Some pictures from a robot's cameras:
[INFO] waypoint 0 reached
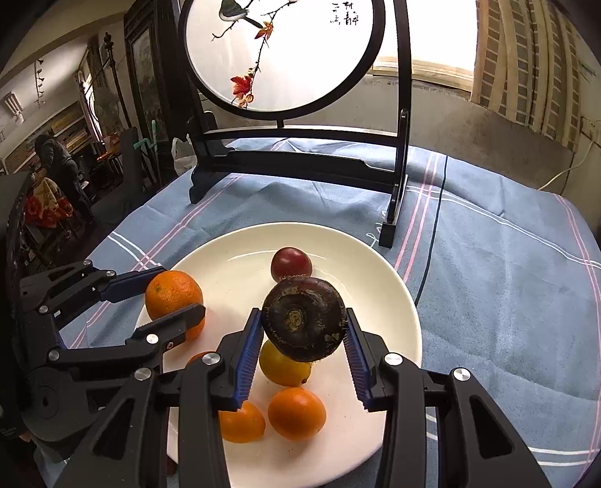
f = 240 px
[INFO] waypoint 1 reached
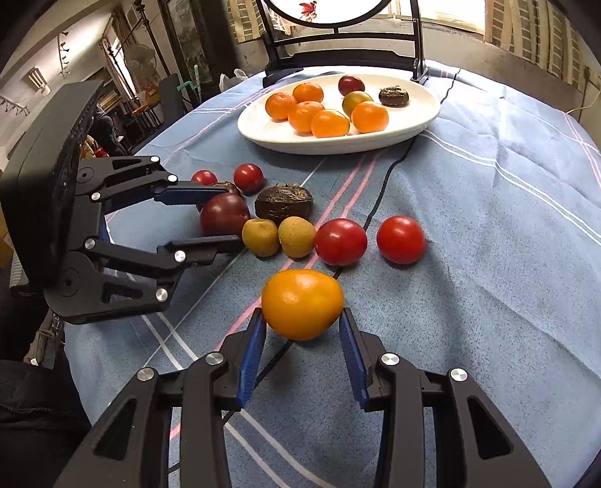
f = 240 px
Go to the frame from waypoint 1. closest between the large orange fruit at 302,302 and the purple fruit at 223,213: the large orange fruit
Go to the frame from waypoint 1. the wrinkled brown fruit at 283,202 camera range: 16.2 cm
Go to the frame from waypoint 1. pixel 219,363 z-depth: 7.1 cm
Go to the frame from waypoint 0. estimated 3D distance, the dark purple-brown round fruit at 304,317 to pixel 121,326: 25.5 cm
